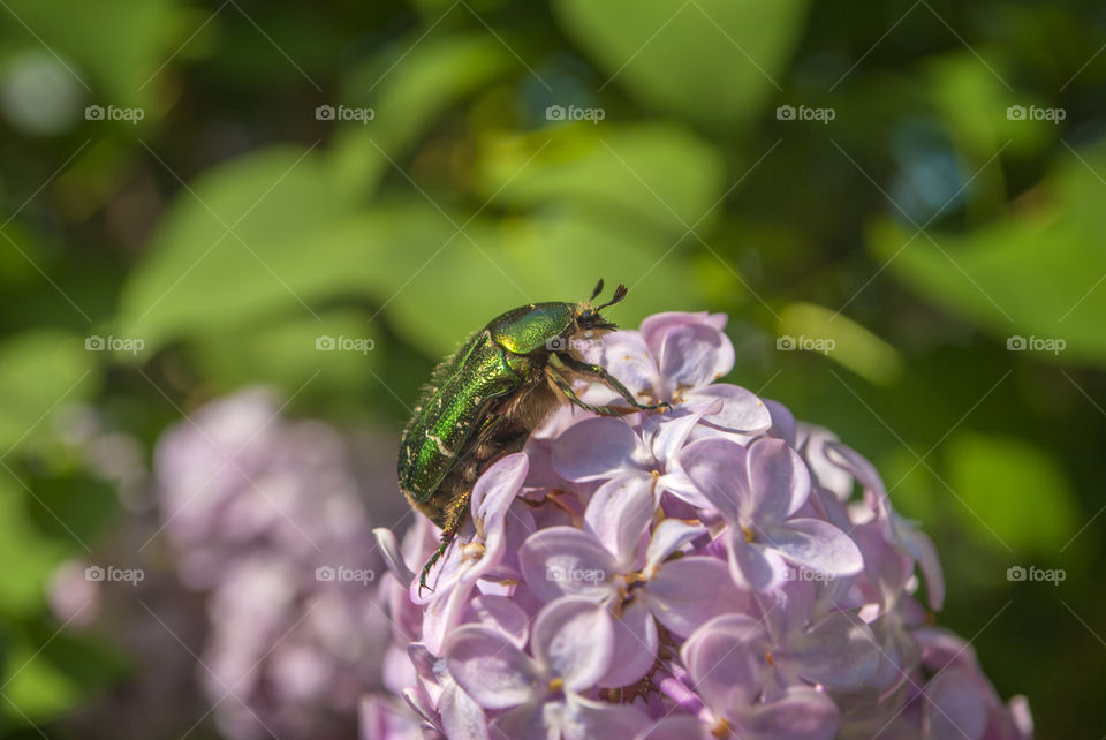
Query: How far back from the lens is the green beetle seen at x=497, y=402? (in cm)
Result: 9.1cm
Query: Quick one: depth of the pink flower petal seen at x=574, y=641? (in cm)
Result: 8.0cm
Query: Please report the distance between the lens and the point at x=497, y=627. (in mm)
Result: 83mm
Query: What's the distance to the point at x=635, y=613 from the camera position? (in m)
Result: 0.081m
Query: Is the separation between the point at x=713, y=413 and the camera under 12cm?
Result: yes
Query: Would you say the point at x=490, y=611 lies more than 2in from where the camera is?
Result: yes
